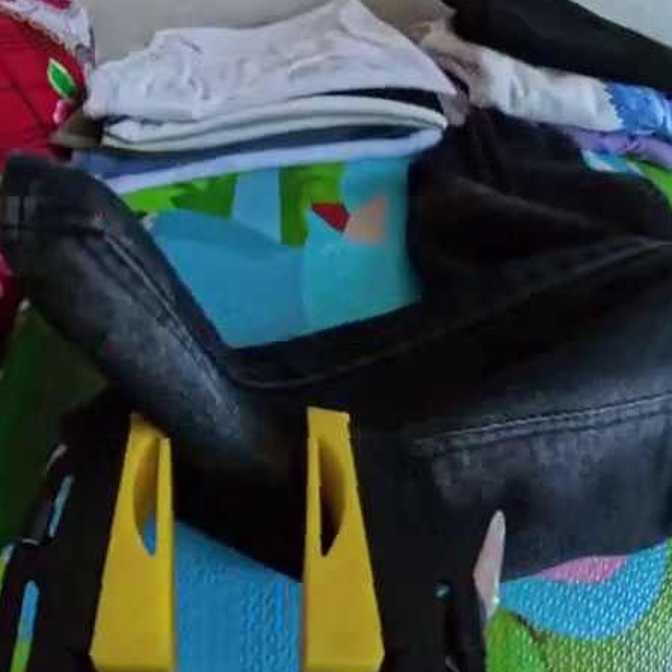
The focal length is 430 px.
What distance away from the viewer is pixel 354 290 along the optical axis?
341 millimetres

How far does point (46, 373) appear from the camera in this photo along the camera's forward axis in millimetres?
270

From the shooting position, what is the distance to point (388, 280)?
1.151 feet

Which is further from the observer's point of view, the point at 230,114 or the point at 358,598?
the point at 230,114

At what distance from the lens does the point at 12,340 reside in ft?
0.934

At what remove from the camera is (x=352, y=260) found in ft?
1.190

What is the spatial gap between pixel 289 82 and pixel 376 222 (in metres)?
0.167

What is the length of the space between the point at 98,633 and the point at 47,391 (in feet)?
0.896

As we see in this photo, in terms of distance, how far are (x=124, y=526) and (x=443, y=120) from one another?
45.3 cm

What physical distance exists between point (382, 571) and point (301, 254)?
0.315 m

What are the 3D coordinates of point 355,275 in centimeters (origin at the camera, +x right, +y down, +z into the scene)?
(1.7, -4.9, 35.2)

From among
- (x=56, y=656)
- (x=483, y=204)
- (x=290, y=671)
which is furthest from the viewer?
(x=483, y=204)

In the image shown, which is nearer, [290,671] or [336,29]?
[290,671]

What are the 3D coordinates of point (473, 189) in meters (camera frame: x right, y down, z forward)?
(0.116, -0.122, 0.345)

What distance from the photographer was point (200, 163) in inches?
16.52

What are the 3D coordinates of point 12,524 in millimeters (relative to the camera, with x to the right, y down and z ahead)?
(-202, 116, 198)

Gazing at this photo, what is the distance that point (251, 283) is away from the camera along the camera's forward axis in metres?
0.341

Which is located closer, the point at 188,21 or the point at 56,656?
the point at 56,656

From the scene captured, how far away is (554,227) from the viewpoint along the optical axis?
0.308 metres

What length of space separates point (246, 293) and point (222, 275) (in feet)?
0.100

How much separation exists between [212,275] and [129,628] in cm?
31.5

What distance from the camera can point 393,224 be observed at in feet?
1.296

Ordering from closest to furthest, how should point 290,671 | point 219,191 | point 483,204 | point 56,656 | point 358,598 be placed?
point 56,656, point 358,598, point 290,671, point 483,204, point 219,191
